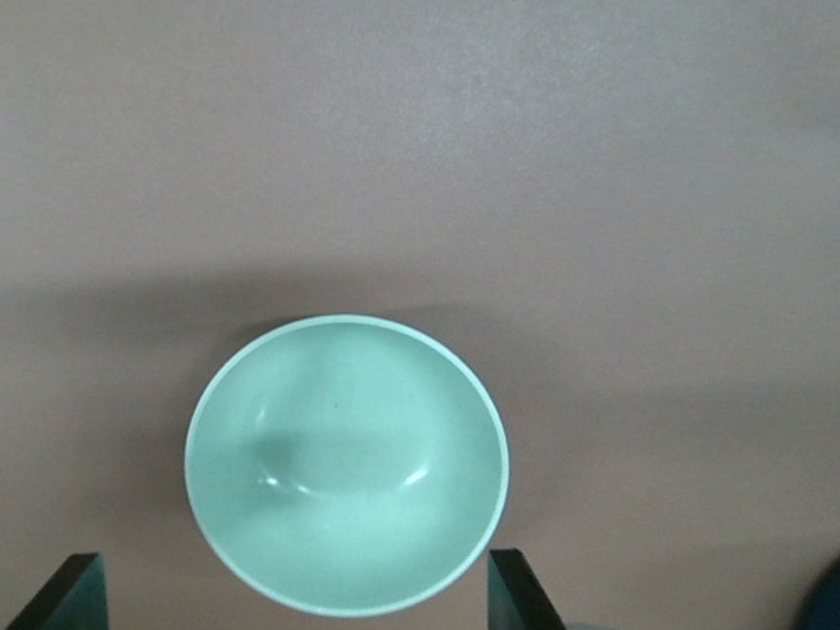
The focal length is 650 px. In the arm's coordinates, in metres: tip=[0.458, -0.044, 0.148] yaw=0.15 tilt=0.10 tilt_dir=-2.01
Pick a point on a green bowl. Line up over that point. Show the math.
Green bowl: at (348, 466)
Spot straight below the gripper: (332, 388)
Error right in the picture ≈ 0.007 m
Error up in the picture ≈ -0.041 m
Picture right, in the arm's axes = (cos(yaw), sin(yaw)) = (cos(0.15), sin(0.15)) = (0.989, 0.149)
Picture up, in the arm's axes = (-sin(yaw), cos(yaw)) = (-0.149, 0.989)
Move = error right · picture right + error up · picture up = 0.007 · (0.989, 0.149) + (-0.041) · (-0.149, 0.989) = (0.013, -0.040) m
Goal = tip + move = (0.458, -0.044) + (0.013, -0.040) = (0.471, -0.084) m
Distance to move = √(0.013² + (-0.040)²) = 0.042 m
Lined up to begin with (within 0.02 m)? 0.042 ≥ 0.02, so no
